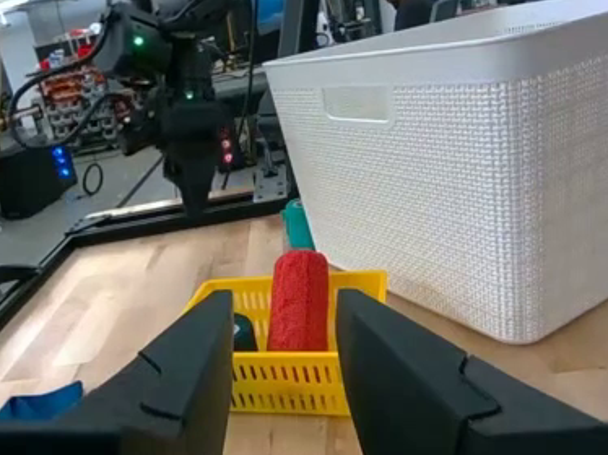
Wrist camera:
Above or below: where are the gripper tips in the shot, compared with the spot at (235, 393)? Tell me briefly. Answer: The gripper tips appear above the spot at (235, 393) in the shot.
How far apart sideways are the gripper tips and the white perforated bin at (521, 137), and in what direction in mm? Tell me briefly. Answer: Estimate: 153 mm to the right.
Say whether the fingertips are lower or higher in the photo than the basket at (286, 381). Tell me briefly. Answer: In the photo, the fingertips appear higher than the basket at (286, 381).
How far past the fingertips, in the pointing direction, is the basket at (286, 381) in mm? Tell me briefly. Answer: Approx. 191 mm.
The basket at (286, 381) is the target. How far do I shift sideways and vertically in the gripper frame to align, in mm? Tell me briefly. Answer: It's 21 mm to the right and 164 mm down.
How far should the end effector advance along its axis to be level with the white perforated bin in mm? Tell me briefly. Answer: Approx. 206 mm.
